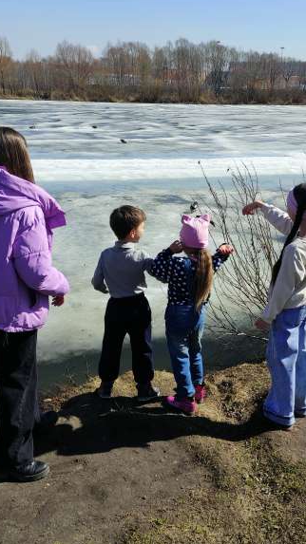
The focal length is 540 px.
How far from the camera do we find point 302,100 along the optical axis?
4046 centimetres

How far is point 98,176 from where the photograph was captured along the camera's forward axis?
10.4 meters

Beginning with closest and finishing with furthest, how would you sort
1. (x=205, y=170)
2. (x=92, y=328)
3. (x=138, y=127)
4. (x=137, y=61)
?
(x=92, y=328) < (x=205, y=170) < (x=138, y=127) < (x=137, y=61)

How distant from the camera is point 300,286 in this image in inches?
120

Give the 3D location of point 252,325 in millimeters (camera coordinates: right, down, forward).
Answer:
(950, 508, 5195)

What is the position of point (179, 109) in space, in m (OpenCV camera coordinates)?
(1.45, -9.01, 29.98)

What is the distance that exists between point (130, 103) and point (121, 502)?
36892 mm

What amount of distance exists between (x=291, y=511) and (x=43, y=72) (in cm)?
4769

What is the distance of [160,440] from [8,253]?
1.48 m

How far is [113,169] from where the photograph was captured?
36.1ft

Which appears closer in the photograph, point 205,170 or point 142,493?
point 142,493

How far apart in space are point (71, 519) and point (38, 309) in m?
1.00

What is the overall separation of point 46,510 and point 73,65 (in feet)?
169

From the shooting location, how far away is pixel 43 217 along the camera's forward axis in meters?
2.63

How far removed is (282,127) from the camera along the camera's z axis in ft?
65.6

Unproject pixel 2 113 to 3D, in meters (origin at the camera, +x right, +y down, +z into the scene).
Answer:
(-6.48, -6.84, 23.55)

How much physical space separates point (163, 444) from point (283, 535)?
0.90 metres

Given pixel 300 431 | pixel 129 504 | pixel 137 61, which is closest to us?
pixel 129 504

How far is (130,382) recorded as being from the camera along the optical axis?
4113 millimetres

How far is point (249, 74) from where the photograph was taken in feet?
156

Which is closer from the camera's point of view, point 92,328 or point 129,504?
point 129,504

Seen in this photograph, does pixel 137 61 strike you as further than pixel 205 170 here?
Yes

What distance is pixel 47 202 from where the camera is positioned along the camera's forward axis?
271cm
